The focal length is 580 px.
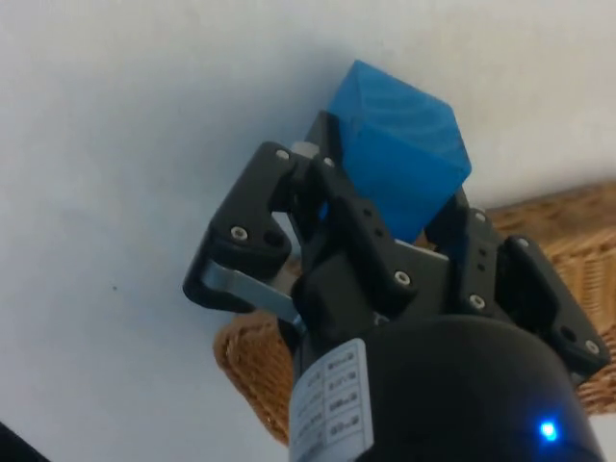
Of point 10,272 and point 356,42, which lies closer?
point 356,42

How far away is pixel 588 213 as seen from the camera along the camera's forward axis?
324mm

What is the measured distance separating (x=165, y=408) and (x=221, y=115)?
0.295 meters

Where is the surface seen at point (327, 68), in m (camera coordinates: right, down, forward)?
(0.009, -0.086, 0.294)

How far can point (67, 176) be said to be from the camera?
333mm

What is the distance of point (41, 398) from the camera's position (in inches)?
19.13

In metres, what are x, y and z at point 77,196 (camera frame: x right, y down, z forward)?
(-0.136, -0.026, 0.343)

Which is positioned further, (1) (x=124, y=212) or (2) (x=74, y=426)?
(2) (x=74, y=426)

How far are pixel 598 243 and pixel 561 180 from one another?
0.065 m

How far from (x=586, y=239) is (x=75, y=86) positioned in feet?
0.878

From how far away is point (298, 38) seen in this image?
282 millimetres

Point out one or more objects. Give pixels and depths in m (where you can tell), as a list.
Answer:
- basket [255, 371]: 0.375 m
- blue cube [399, 145]

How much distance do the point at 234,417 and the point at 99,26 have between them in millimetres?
354

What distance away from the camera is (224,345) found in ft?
1.100

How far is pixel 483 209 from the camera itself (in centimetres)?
36.1

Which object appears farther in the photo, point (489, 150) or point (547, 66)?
point (489, 150)

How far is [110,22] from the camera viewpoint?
0.899ft

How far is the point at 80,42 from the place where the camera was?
0.920 feet
